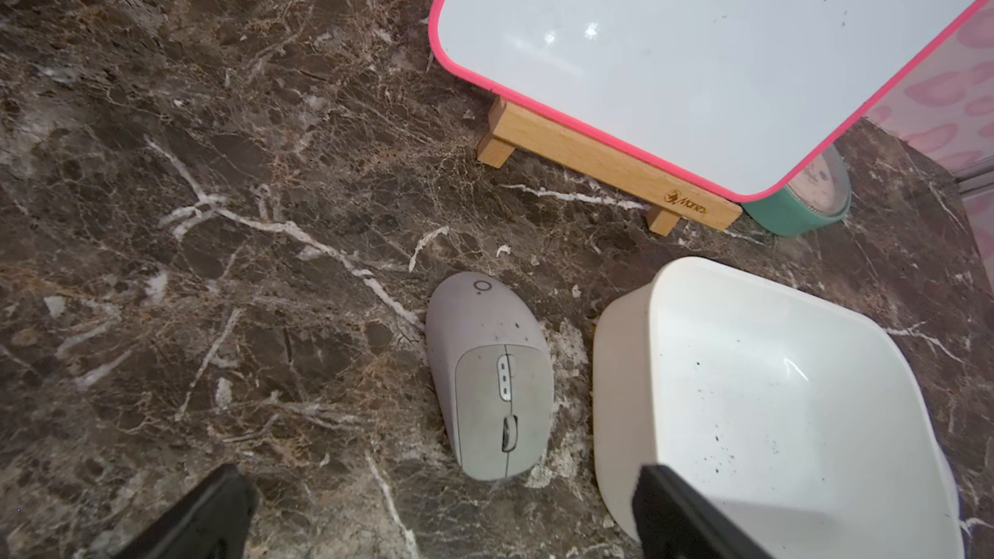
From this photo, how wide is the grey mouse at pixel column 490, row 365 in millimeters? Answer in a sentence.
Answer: Side to side, the width of the grey mouse at pixel column 490, row 365 is about 63 millimetres.
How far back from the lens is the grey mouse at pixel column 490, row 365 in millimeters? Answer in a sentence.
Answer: Seen from the camera, the grey mouse at pixel column 490, row 365 lies at a depth of 211 millimetres.
